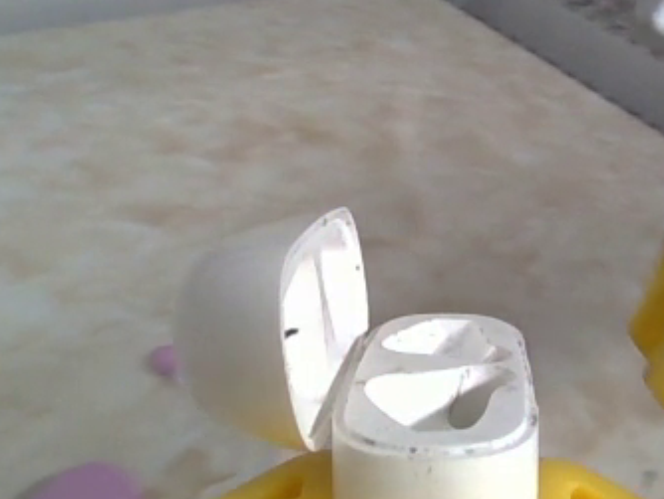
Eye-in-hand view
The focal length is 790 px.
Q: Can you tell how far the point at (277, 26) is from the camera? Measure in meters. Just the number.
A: 0.762
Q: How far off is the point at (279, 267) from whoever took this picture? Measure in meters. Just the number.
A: 0.077
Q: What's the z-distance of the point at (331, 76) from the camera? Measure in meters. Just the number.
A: 0.707
